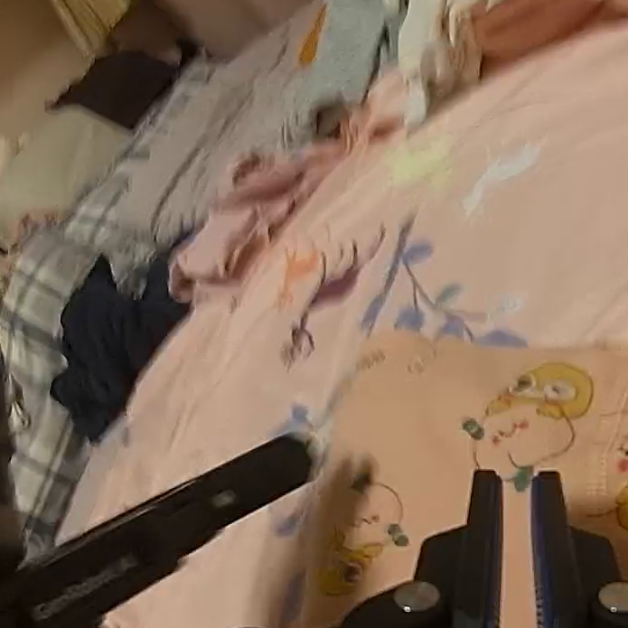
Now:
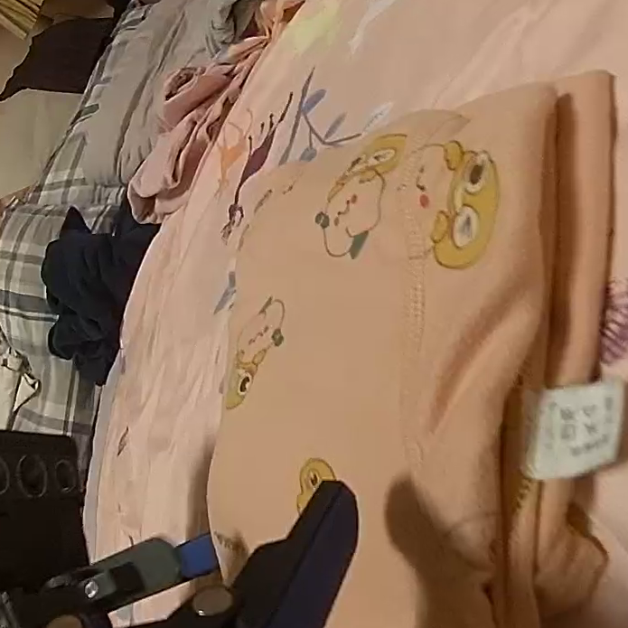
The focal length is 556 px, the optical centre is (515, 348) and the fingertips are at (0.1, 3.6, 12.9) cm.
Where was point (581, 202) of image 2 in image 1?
out of view
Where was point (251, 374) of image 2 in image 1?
[361, 566]
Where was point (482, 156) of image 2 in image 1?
out of view
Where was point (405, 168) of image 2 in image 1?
[604, 425]
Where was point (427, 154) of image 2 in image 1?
out of view
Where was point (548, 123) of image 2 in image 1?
out of view
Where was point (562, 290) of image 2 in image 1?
out of view
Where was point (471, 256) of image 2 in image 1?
out of view
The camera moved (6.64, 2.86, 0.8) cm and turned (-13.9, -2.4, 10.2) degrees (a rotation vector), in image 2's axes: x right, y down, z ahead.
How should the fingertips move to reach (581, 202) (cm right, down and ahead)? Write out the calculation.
Same point in image 1: out of view, so can't triangulate
Estimated depth: about 14.1 cm
Right of the camera = (x - centre x) * depth / focal length = (581 - 515) * 14.1 / 556 = 1.7 cm
Down from the camera = (y - centre y) * depth / focal length = (202 - 348) * 14.1 / 556 = -3.7 cm
From the fingertips = (right, down, depth) - fingertips = (1.7, -3.7, 14.1) - (0.1, 3.6, 12.9) = (1.6, -7.3, 1.2) cm
Between the fingers? no
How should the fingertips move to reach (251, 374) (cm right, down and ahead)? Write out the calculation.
Same point in image 1: (361, 566)
Lens distortion: too large to triangulate
Estimated depth: about 19.4 cm
Right of the camera: about -10.0 cm
Down from the camera: about 1.0 cm
From the fingertips = (right, down, depth) - fingertips = (-10.0, 1.0, 19.4) - (0.1, 3.6, 12.9) = (-10.1, -2.6, 6.5) cm
Between the fingers? no
